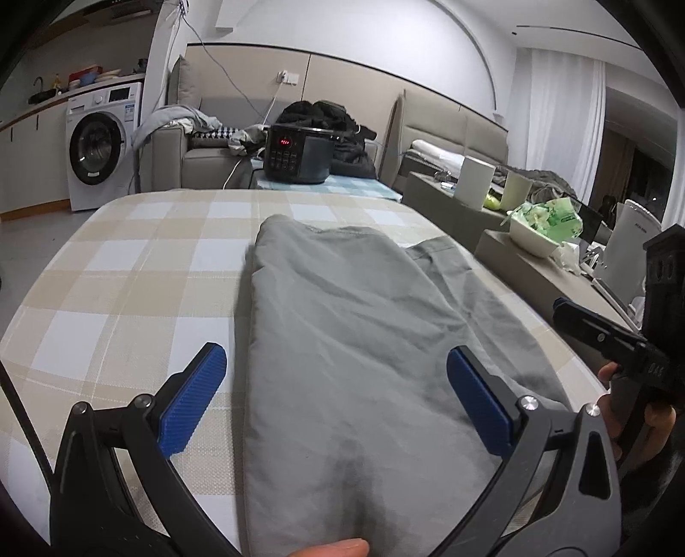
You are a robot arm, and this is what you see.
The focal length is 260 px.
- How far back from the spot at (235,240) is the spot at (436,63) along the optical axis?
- 159.3cm
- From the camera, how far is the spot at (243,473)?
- 12.6cm
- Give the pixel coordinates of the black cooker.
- (299,154)
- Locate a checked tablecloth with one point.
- (128,291)
